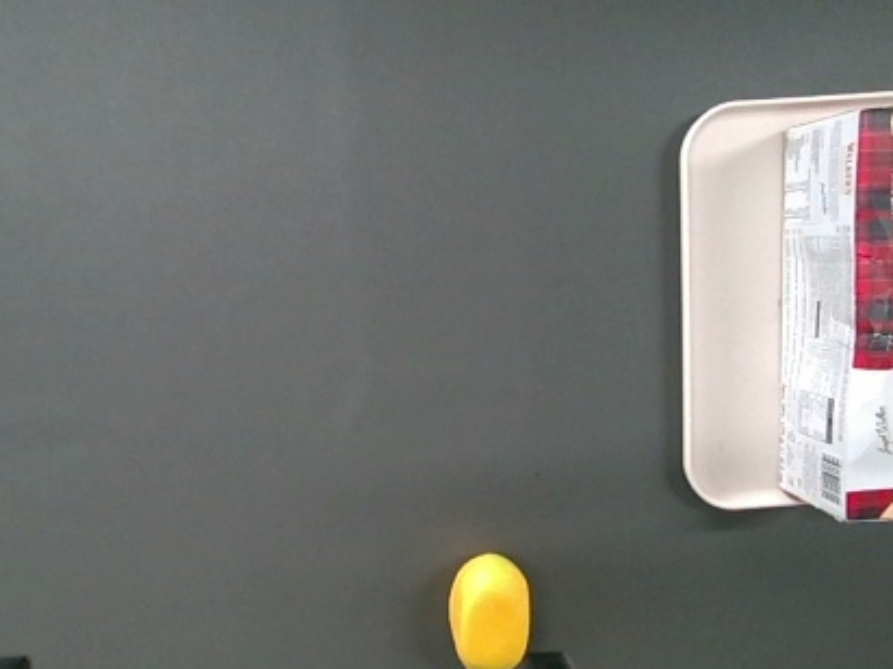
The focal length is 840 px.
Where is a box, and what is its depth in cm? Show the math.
Pixel: (852, 312)
Endpoints: (839, 520), (857, 111)
Size in the image = sqrt((857 - 839)^2 + (520 - 111)^2) = 409 px
Real size ≈ 24.4 cm
Depth = focal length * real size / size in the image = 840 * 24.4 / 409 = 50.1 cm
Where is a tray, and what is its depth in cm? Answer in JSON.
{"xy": [729, 291], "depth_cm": 55.4}
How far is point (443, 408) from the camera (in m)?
0.563
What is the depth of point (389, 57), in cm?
53.1
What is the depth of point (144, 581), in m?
0.576
